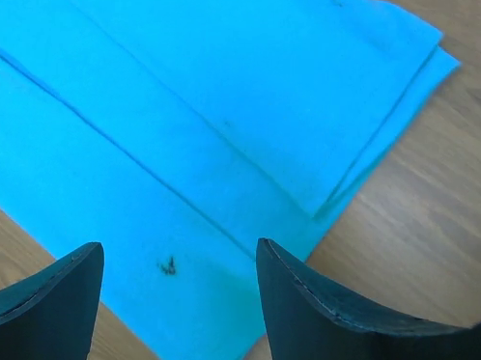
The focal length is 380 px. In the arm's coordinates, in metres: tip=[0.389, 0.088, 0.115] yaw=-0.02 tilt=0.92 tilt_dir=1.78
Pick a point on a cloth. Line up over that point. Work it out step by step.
Cloth: at (172, 115)
Going straight down, the gripper lands at: (224, 233)
Error right in the picture ≈ -0.030 m
Error up in the picture ≈ 0.073 m
Picture right, in the arm's axes = (cos(yaw), sin(yaw)) = (cos(-0.02), sin(-0.02)) = (1.000, -0.020)
Picture up, in the arm's axes = (-sin(yaw), cos(yaw)) = (0.020, 1.000)
Move = error right × picture right + error up × picture up = -0.030 × (1.000, -0.020) + 0.073 × (0.020, 1.000) = (-0.029, 0.074) m
Goal = tip + move = (0.389, 0.088) + (-0.029, 0.074) = (0.360, 0.162) m
Distance to move = √((-0.029)² + 0.074²) = 0.079 m
Lined up before the move (within 0.02 m)? 0.079 ≥ 0.02, so no
